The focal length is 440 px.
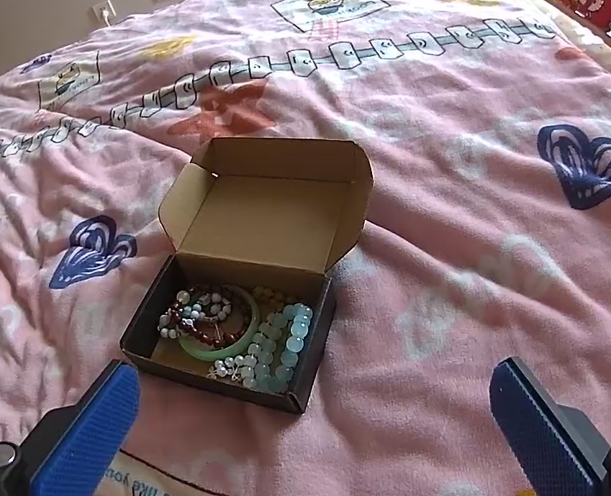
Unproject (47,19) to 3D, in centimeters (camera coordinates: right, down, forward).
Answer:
(-123.2, -107.6, 162.9)

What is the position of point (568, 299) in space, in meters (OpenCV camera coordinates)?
(0.207, 0.042, 0.302)

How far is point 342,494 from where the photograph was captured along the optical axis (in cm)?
26.4

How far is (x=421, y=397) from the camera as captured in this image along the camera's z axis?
0.292 metres

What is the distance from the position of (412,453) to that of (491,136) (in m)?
0.332

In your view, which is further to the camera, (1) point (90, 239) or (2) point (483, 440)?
(1) point (90, 239)

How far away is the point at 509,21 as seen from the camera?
57.7 centimetres

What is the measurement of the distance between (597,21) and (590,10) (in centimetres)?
5.2

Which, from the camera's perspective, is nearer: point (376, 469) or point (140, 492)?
point (376, 469)

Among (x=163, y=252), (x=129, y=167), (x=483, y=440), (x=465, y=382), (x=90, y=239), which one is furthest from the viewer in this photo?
(x=129, y=167)

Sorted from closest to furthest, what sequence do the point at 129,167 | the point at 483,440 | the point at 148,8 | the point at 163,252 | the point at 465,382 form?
1. the point at 483,440
2. the point at 465,382
3. the point at 163,252
4. the point at 129,167
5. the point at 148,8

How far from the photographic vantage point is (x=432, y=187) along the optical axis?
408 millimetres

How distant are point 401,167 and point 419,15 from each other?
1.259ft

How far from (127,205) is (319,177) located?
24.5 centimetres

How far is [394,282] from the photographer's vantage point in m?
0.359

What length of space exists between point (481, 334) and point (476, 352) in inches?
0.62

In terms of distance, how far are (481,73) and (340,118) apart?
0.662ft

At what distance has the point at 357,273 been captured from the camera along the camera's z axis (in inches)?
14.64

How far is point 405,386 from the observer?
11.84 inches

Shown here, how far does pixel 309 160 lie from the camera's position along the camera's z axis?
404mm

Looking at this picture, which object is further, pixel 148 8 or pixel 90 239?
pixel 148 8

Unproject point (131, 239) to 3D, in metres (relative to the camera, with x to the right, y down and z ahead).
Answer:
(-0.197, -0.009, 0.472)

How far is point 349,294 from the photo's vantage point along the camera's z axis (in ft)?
1.185
